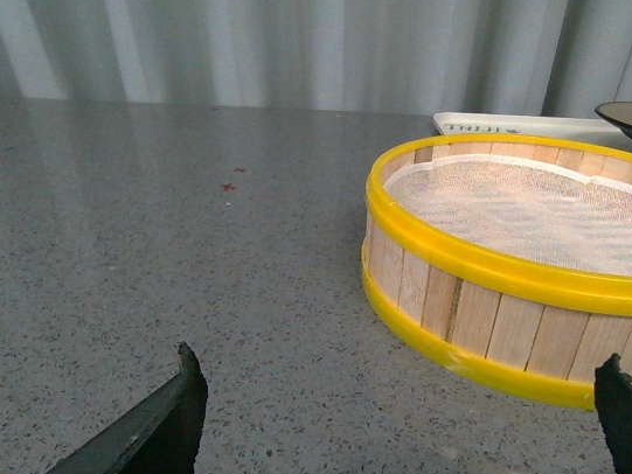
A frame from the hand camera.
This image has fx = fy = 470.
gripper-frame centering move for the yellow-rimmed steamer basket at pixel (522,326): Right 2.5 inches, down 1.7 inches.
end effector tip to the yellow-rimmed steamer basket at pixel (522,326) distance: 4.5 inches.
